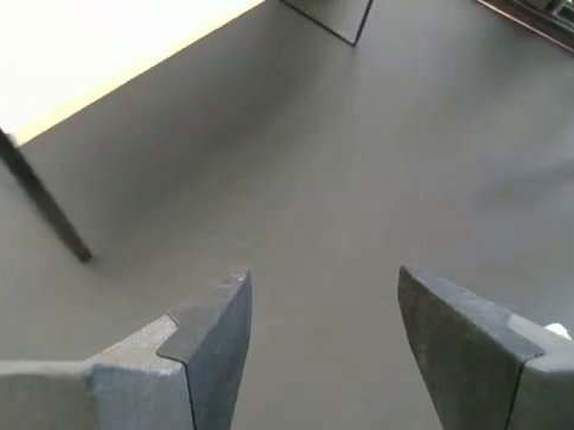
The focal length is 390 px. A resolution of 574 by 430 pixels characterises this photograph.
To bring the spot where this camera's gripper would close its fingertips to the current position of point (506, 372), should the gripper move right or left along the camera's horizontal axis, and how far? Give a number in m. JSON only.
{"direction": "right", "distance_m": 0.024}

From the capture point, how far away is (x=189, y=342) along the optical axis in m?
0.064

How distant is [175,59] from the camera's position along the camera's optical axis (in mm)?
433

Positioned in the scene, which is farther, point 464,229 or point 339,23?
point 339,23

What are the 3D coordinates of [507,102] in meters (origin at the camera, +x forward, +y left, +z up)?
(0.474, -0.272, 0.139)

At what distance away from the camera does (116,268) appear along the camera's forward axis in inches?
12.35

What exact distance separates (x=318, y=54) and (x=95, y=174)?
0.289 m

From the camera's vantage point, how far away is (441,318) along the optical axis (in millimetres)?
80

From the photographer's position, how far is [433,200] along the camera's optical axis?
38.9 cm

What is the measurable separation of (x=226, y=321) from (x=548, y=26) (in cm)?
67.1

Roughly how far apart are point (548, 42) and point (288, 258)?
509 mm

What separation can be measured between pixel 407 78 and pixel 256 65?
0.183m

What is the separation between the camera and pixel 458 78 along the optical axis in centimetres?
48.2

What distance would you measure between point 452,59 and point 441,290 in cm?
50.1

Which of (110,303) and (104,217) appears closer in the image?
(110,303)

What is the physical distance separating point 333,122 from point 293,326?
0.734 ft

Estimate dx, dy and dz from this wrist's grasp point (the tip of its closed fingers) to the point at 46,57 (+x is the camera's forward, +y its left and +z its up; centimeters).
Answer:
(10.5, 14.5, 10.8)

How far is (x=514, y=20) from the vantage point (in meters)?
0.558

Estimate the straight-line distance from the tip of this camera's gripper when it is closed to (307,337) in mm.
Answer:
214

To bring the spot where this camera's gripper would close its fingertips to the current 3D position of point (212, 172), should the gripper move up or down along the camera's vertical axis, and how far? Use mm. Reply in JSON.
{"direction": "up", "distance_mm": 60}

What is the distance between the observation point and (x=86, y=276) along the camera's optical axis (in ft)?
1.008

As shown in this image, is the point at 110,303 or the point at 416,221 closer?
the point at 110,303

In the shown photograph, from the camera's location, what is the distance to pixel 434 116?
17.56 inches

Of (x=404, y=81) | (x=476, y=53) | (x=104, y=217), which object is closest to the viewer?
(x=104, y=217)

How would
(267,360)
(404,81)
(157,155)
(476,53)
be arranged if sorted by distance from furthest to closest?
1. (476,53)
2. (404,81)
3. (157,155)
4. (267,360)

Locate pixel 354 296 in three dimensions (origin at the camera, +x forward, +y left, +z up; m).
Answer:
(0.330, -0.058, -0.070)

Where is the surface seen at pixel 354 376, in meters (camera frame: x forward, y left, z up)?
(0.299, -0.052, -0.126)
